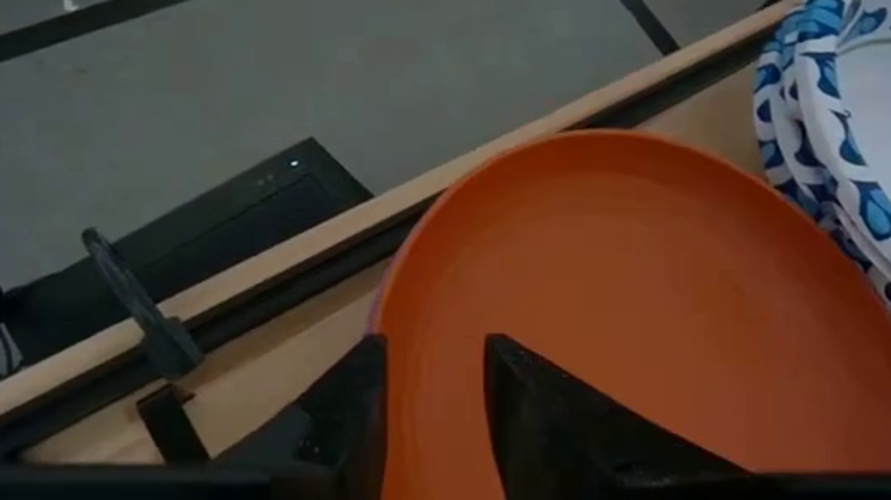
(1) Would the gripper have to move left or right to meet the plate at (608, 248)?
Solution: For the plate at (608, 248), it's right.
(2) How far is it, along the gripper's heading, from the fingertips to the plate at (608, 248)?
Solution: I'd say 102 mm.
